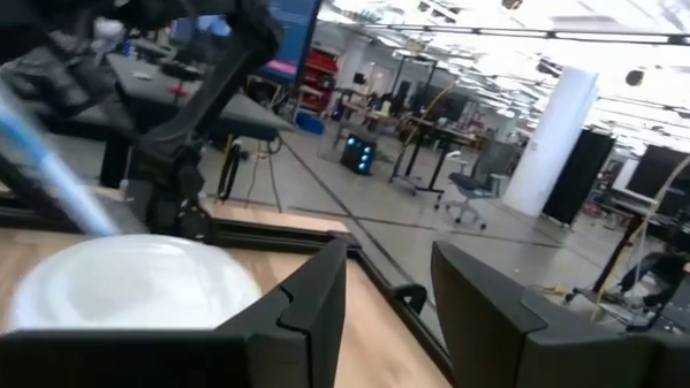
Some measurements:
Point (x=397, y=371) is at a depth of 0.50m.
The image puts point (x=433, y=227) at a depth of 3.99m.
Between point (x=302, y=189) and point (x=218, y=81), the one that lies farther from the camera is point (x=302, y=189).
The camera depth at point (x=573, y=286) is 3.55m.
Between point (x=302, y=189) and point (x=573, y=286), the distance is 2.79m.
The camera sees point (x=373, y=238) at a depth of 3.19m.
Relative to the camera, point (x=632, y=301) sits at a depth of 2.98m.
